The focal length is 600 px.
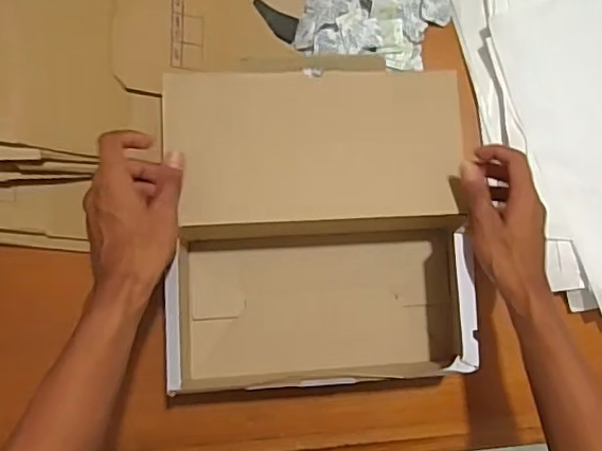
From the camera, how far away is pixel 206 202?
584mm

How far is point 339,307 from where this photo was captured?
2.110 feet

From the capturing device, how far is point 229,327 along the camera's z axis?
63.8 cm

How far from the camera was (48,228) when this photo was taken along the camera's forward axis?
647 mm

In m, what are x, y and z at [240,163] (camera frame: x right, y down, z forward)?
(-0.054, -0.058, 0.593)

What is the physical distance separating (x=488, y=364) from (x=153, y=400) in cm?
37.1

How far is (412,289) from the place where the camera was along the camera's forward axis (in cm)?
64.1

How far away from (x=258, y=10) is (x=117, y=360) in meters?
0.403

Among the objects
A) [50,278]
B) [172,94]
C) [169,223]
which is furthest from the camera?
[50,278]

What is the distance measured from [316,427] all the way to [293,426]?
25 millimetres

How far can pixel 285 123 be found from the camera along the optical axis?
1.969 ft

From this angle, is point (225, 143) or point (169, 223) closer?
point (169, 223)

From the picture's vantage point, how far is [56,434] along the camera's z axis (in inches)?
15.99

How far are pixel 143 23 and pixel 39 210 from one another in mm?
214

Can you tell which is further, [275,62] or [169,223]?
[275,62]

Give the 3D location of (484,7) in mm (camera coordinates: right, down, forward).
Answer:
(206, -239, 655)

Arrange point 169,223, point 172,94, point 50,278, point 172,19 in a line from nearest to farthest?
point 169,223
point 172,94
point 172,19
point 50,278

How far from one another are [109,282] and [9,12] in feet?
0.954

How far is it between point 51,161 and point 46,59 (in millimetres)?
95

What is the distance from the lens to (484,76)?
65.6 centimetres

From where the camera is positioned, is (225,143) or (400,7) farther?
(400,7)

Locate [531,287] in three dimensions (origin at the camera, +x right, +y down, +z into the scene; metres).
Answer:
(0.195, 0.052, 0.476)

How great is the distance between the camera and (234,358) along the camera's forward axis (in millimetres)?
632
